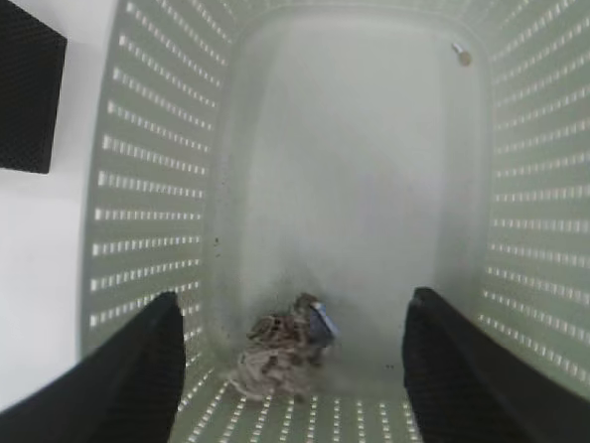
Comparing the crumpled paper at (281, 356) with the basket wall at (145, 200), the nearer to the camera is the basket wall.
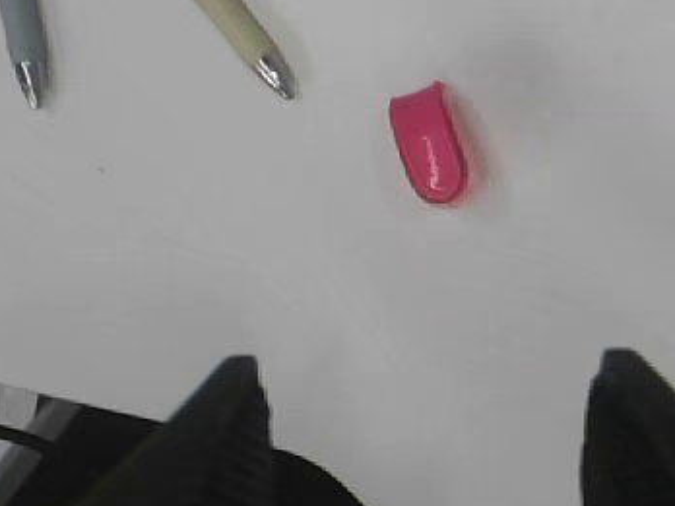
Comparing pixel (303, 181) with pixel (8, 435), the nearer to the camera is pixel (303, 181).
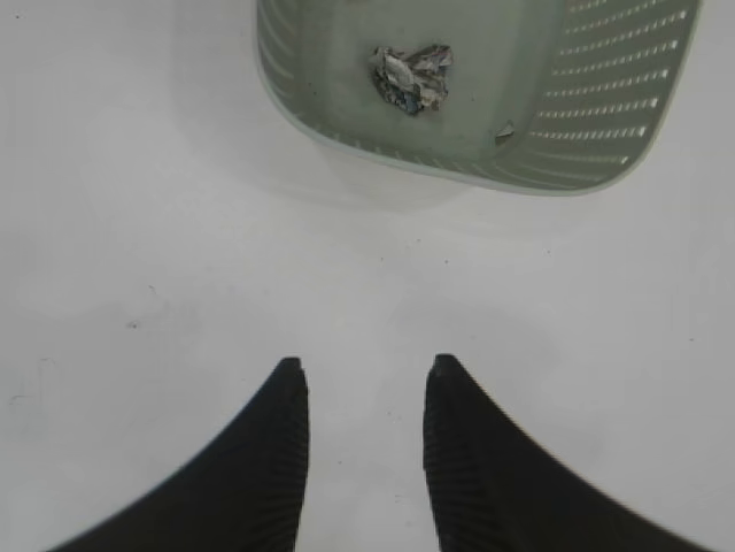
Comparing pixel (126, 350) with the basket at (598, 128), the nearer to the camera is the basket at (598, 128).
